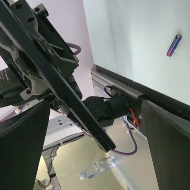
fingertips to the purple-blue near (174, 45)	9 inches
